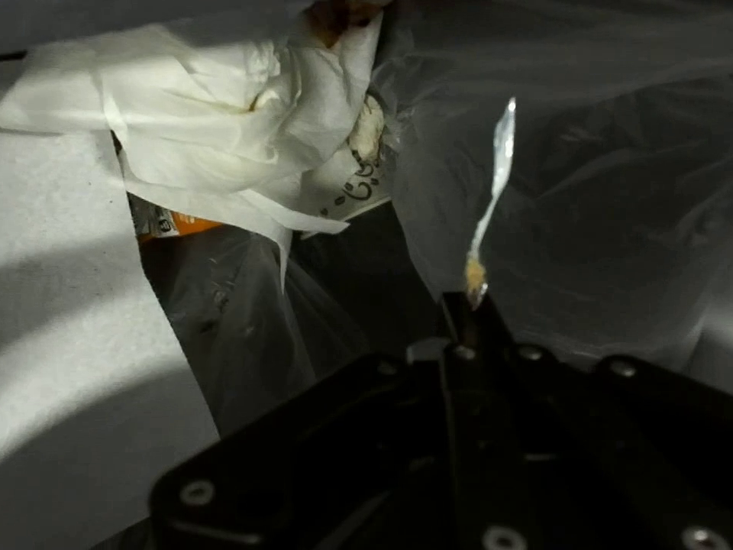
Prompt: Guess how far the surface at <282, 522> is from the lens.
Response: It's about 8.7 cm away.

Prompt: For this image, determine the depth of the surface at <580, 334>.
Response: Roughly 25.9 cm from the viewpoint.

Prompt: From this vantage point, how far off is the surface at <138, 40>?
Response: The depth is 26.0 cm.

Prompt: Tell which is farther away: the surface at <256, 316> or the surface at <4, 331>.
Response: Looks like the surface at <256, 316>.

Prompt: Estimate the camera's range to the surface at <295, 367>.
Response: Roughly 38.6 cm from the viewpoint.

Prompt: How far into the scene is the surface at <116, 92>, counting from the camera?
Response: Close to 25.7 cm.

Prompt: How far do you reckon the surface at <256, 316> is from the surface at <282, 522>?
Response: approx 32.0 cm

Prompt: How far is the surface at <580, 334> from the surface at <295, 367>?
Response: About 19.8 cm apart.

